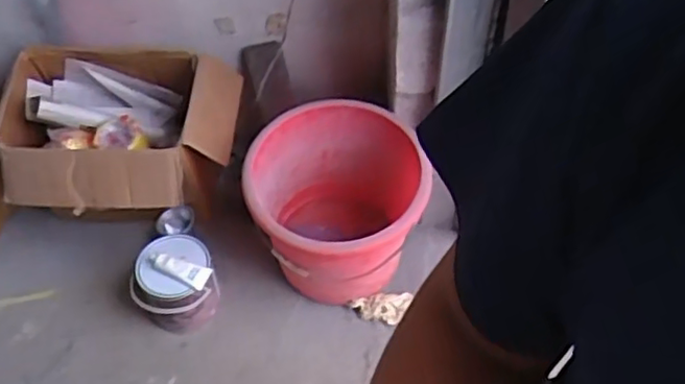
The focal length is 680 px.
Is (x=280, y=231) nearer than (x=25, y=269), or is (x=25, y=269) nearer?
(x=280, y=231)

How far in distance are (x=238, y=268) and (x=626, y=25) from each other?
4.542ft

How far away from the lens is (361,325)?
1.548 meters

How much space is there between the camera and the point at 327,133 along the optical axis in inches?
61.16

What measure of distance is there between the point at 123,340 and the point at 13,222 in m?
0.465

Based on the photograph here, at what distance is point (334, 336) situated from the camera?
1.525 meters

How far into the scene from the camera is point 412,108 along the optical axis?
1.495 m

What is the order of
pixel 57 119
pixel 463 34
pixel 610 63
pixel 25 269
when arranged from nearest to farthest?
1. pixel 610 63
2. pixel 463 34
3. pixel 57 119
4. pixel 25 269

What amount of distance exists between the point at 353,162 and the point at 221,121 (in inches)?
13.22

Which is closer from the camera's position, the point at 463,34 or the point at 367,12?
the point at 463,34

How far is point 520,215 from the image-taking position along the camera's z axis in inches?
12.17

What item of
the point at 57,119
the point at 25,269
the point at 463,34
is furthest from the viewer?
the point at 25,269

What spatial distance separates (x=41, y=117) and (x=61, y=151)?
0.141 metres

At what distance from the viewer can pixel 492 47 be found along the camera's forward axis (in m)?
1.277

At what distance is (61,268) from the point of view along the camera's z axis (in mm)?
1754

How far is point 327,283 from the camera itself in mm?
1454

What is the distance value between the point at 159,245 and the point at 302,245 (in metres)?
0.366

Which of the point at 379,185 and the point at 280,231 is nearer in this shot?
the point at 280,231

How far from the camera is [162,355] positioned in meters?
1.523

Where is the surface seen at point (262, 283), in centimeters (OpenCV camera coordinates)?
(-18.5, 21.2, 156.2)

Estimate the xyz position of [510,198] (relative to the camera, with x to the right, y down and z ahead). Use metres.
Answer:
(0.077, 0.003, 0.313)

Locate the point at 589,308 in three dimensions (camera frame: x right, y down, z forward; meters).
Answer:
(0.106, 0.050, 0.291)

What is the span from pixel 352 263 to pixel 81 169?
2.030 ft
